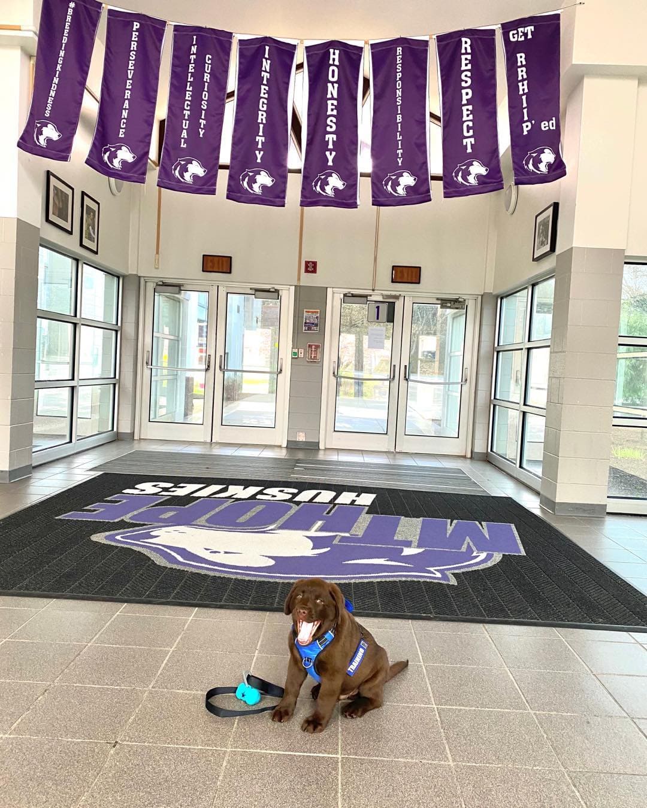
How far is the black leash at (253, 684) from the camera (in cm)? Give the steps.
Edge pixels: (205, 699), (284, 690)
Actual size ≈ 24.9 cm
Apparent size = √((284 - 205)² + (699 - 690)²) = 80 px
Focal length ≈ 590 px
Depth = focal length · actual size / apparent size = 590 · 24.9 / 80 = 183.6 cm
